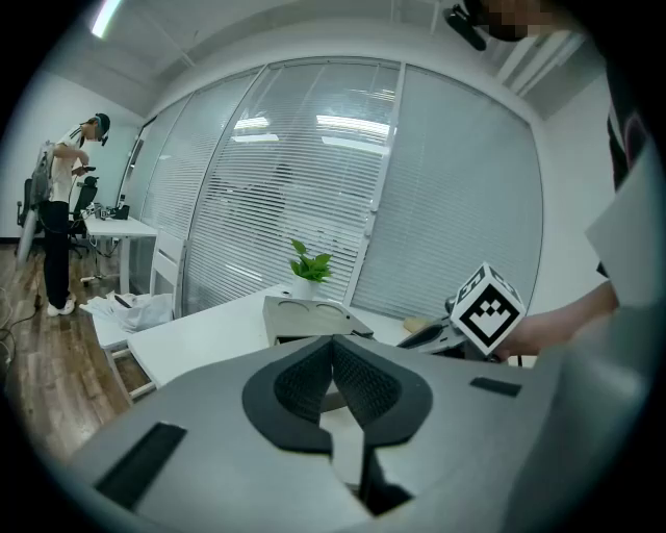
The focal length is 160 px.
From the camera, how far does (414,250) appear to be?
2.100 ft

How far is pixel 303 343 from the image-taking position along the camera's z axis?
0.317ft

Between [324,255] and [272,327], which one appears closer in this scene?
[272,327]

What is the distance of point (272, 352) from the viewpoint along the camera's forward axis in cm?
8.1

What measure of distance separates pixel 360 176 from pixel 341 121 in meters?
0.360

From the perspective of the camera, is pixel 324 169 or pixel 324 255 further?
pixel 324 169

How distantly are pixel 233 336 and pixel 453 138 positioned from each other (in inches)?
47.61

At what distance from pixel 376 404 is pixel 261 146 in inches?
42.77

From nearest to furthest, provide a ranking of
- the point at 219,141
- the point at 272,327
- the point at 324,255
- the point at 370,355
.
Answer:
the point at 370,355 → the point at 272,327 → the point at 324,255 → the point at 219,141

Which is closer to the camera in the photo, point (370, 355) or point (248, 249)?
point (370, 355)

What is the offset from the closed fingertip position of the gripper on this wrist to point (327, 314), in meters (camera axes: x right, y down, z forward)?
(-0.020, 0.082, 0.294)

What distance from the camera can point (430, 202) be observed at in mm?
620

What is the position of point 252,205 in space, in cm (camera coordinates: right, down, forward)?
(-41.8, -30.8, 74.7)

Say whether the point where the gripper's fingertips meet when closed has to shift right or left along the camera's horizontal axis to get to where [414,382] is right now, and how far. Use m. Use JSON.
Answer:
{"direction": "right", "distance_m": 0.027}

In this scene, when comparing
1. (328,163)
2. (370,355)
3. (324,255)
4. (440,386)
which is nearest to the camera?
(440,386)

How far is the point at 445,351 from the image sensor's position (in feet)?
0.529

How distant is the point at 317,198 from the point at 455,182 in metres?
0.675

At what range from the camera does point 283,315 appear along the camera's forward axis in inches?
12.76

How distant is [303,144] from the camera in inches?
27.27

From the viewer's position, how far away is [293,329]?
28.3cm

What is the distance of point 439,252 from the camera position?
0.622 meters

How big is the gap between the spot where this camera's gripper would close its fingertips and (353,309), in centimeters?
56.7

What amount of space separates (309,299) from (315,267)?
119 millimetres

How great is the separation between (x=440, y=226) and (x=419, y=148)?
40.6cm

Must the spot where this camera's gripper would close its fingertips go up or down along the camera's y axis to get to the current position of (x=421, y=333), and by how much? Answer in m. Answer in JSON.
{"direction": "down", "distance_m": 0.065}

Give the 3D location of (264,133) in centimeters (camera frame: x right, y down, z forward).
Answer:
(-39.4, -76.8, 72.5)

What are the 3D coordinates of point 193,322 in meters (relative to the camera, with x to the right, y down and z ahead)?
(-0.279, 0.118, 0.244)
